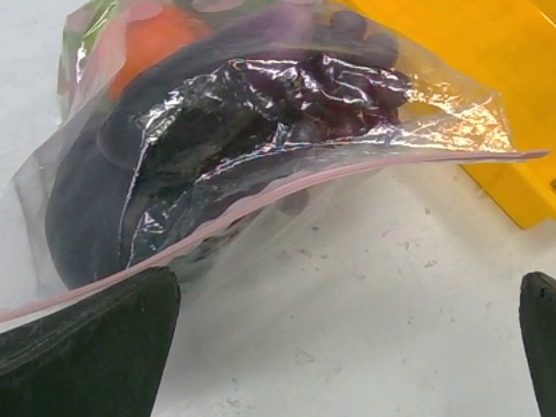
> How far is the surface at (441, 31) from where the picture was taken?
A. 25.3cm B. 53.6cm C. 17.4cm D. 36.8cm
B
> Can you tell how far the surface at (72, 142) is from the camera?
A. 24.6cm B. 42.0cm
A
> Depth reading at the surface at (169, 300)?
A. 7.3cm B. 14.8cm
B
> How far off is the surface at (235, 66) from whoever took this picture?
A. 24.5cm B. 12.3cm
A
> Calculate the distance from the surface at (132, 247) to the surface at (128, 151).
A. 0.8cm B. 3.7cm C. 1.8cm D. 7.6cm
B
